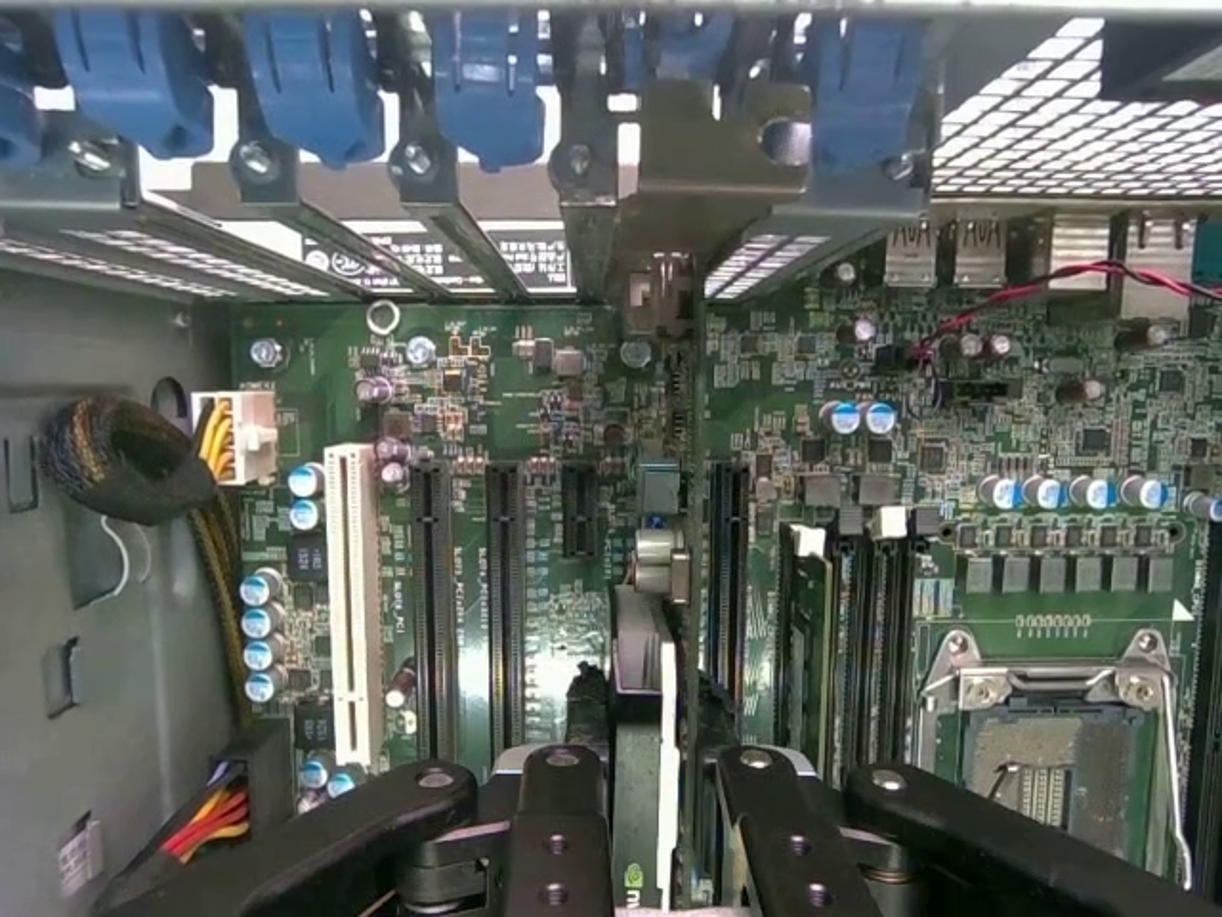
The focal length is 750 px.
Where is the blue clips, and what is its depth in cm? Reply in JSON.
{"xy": [480, 77], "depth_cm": 8.1}
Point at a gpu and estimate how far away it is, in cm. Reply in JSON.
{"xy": [648, 707], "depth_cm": 12.9}
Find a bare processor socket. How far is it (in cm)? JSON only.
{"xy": [1039, 726], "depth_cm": 21.6}
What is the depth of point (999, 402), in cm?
20.6
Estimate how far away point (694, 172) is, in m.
0.09
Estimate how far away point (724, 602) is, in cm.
20.9
